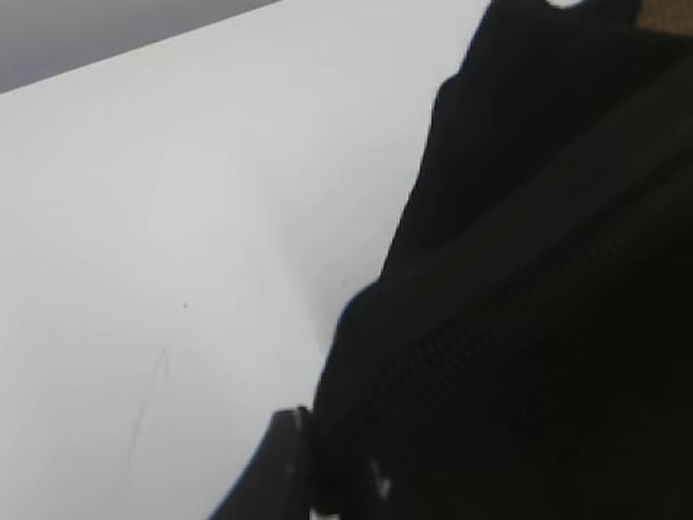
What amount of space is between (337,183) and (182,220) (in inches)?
2.95

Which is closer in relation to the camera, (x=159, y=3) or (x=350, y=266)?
(x=350, y=266)

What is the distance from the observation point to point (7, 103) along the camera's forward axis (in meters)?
0.360

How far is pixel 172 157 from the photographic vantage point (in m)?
0.335

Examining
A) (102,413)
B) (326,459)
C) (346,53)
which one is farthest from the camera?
(346,53)

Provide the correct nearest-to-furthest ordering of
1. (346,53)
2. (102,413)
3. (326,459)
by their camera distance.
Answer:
(326,459)
(102,413)
(346,53)

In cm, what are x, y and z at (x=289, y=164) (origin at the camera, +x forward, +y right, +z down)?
(34.5, -2.7, -4.6)

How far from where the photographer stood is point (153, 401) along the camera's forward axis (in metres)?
0.256

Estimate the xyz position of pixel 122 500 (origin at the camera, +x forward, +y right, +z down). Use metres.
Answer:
(0.235, -0.075, 0.080)

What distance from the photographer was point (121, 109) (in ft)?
1.162

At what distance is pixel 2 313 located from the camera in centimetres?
28.3

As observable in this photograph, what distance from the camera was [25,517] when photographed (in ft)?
0.764

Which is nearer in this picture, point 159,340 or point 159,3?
point 159,340

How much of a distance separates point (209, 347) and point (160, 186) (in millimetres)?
91

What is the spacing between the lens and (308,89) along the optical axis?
38.0 cm

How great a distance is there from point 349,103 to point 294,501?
12.05 inches

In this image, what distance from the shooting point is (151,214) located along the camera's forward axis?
1.022ft

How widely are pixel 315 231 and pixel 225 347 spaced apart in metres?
0.073

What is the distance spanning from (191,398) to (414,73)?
0.216m

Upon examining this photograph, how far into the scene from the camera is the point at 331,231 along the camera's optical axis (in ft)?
1.042

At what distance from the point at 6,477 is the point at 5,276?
0.293 feet

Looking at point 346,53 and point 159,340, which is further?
point 346,53

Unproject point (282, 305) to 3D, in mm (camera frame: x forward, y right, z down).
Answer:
(289, -26, 19)
